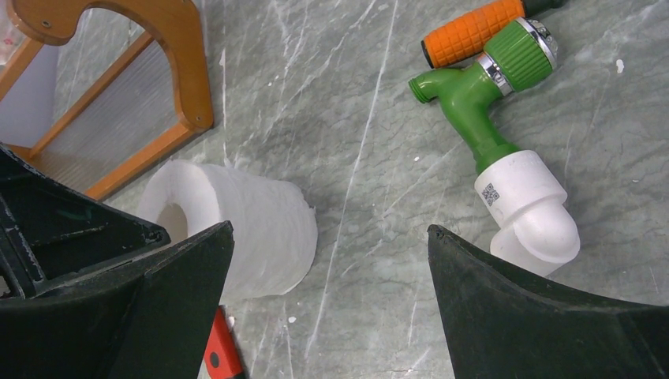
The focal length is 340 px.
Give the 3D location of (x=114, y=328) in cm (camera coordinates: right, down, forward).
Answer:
(-4.9, 3.1, 7.4)

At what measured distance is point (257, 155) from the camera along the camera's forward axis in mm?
345

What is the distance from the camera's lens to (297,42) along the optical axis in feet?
1.103

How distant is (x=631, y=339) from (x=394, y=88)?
9.70 inches

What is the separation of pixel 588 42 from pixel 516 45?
54mm

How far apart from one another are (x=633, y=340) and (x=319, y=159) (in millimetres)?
268

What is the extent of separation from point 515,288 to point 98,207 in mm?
230

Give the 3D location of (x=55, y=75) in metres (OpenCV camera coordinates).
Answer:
(-0.579, -0.228, 0.687)

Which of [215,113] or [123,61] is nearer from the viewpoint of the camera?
[215,113]

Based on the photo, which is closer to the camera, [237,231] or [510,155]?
[510,155]

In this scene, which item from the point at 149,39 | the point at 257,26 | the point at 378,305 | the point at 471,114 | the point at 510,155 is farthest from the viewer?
the point at 149,39

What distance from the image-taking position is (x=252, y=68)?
36.7 cm

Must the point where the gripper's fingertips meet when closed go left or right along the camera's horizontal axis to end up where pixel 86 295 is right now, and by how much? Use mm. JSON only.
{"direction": "left", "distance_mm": 47}

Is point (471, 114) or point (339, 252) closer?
point (471, 114)

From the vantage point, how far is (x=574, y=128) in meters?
0.204

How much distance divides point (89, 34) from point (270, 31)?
481mm

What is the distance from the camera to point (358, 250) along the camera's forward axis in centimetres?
27.1

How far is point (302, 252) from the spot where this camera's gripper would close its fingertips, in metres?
0.131

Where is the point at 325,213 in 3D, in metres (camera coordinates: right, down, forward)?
(-0.013, 0.022, 0.292)

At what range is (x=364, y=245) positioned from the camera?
26.9cm

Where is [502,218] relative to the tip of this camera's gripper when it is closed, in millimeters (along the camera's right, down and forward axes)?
(91, -3, 31)

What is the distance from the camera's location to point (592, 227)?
0.193 m

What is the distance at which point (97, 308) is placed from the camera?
69mm

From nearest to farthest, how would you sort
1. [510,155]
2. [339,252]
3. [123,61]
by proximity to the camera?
[510,155], [339,252], [123,61]

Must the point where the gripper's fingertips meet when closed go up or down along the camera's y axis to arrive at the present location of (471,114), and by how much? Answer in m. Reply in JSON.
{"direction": "up", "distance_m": 0.064}

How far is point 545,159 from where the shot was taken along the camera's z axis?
0.691 feet

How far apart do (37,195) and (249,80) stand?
0.226m
